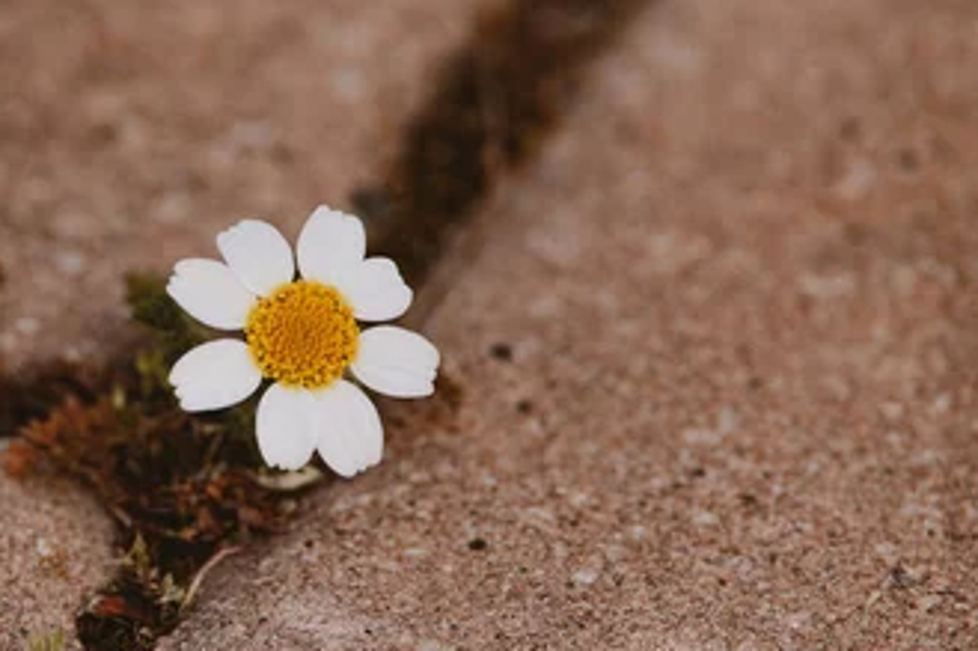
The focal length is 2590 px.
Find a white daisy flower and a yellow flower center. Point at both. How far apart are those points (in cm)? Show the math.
White daisy flower: at (301, 340), depth ≈ 22.2 cm
Yellow flower center: at (301, 334), depth ≈ 22.2 cm
Gap across the image ≈ 0.1 cm
Depth gap = 22.2 - 22.2 = 0.0 cm
Straight-line distance = √(gap across the image² + depth gap²) = √(0.1² + 0.0²) = 0.1 cm
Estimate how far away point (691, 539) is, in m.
0.222
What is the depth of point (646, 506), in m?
0.225
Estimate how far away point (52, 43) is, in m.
0.269
